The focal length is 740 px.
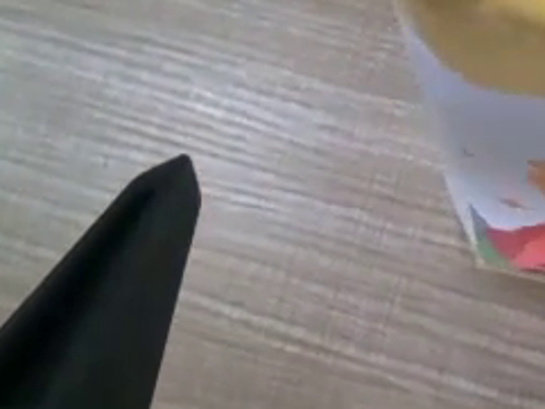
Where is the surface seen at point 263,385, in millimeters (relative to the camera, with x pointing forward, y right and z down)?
(207, -2, 50)

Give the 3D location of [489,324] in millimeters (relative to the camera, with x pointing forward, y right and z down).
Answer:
(196, 59, 33)

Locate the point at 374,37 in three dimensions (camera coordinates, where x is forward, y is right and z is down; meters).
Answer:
(0.227, 0.032, -0.052)

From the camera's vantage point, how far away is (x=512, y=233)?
0.502 feet

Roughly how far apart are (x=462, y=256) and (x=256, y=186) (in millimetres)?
64

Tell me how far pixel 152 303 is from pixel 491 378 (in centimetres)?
11.8

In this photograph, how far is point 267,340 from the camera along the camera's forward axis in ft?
0.689

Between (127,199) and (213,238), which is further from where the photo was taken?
(213,238)

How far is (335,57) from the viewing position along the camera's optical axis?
0.228 m

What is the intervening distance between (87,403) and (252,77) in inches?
6.35

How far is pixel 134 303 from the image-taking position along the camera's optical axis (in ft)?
0.328

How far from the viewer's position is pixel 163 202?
113 mm

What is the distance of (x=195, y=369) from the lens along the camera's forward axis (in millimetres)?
213

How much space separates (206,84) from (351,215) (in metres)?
0.063

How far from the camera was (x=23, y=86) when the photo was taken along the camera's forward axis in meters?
0.255

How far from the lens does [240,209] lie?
0.222 m

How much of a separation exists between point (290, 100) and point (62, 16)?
3.33 inches

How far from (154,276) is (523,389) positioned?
122 mm

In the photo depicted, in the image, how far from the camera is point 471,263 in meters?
0.203

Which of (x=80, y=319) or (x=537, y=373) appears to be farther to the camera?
(x=537, y=373)

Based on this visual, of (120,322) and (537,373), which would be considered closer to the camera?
(120,322)
